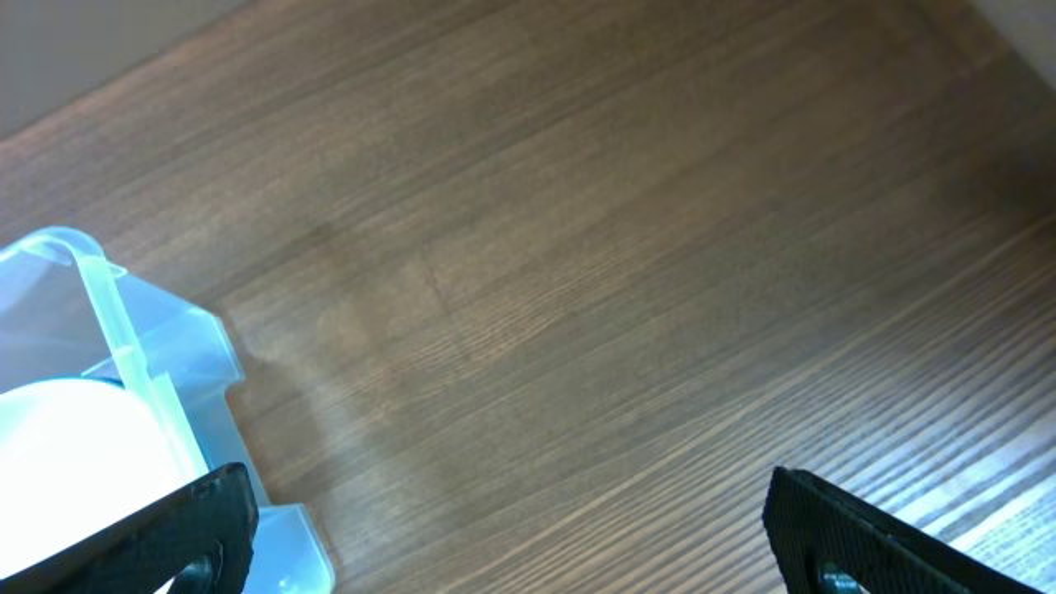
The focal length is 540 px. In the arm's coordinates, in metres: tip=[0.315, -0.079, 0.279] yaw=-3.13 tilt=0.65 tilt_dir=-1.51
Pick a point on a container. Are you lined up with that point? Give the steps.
Container: pixel (119, 347)
Going straight down, the gripper lands at: (539, 435)
Error right in the picture ≈ -0.215 m
Error up in the picture ≈ 0.045 m
Picture right, in the arm's axes = (cos(yaw), sin(yaw)) = (cos(-3.13), sin(-3.13)) = (-1.000, -0.012)
Picture up, in the arm's axes = (-sin(yaw), cos(yaw)) = (0.012, -1.000)
Move = error right × picture right + error up × picture up = -0.215 × (-1.000, -0.012) + 0.045 × (0.012, -1.000) = (0.216, -0.042) m
New position = tip + move = (0.315, -0.079) + (0.216, -0.042) = (0.531, -0.121) m
Length of the move = √(0.216² + (-0.042)²) = 0.220 m
Lined up (within 0.02 m)? 0.220 ≥ 0.02, so no
